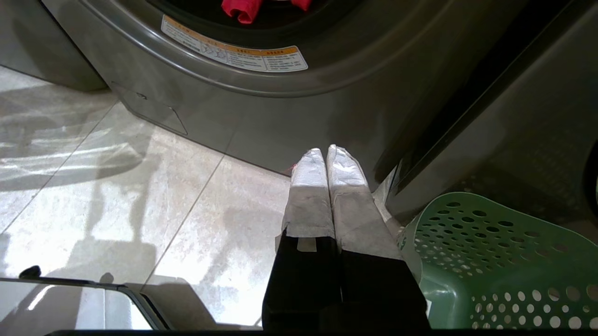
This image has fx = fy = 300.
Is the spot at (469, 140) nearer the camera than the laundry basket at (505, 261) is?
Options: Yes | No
Yes

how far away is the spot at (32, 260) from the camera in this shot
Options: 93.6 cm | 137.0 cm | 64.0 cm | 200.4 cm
64.0 cm

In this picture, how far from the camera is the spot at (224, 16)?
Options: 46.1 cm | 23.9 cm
46.1 cm

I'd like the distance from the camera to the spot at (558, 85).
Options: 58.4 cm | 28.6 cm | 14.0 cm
28.6 cm

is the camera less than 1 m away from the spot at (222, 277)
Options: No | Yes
Yes

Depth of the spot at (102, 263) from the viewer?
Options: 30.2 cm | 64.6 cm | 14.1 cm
64.6 cm

